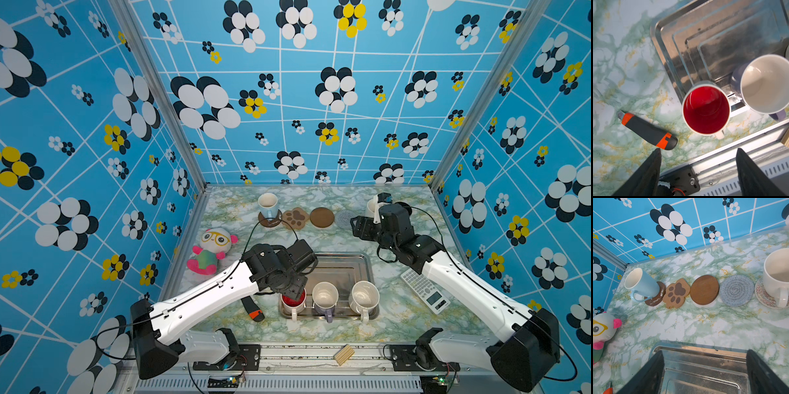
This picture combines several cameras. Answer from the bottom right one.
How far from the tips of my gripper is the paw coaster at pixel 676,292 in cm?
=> 36.8
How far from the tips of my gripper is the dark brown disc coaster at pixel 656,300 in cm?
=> 41.7
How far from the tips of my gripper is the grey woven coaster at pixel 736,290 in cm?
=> 28.5
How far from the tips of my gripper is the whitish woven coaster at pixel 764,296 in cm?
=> 28.6
